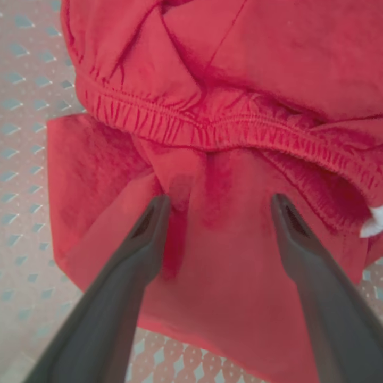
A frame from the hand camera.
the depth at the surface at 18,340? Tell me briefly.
Looks like 5.5 inches.
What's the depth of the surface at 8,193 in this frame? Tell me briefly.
6.3 inches, roughly.
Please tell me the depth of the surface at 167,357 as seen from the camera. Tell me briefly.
Approximately 6.0 inches.
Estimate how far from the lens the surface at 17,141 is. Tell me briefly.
About 6.1 inches from the camera.
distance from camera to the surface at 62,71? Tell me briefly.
Somewhere near 6.3 inches.
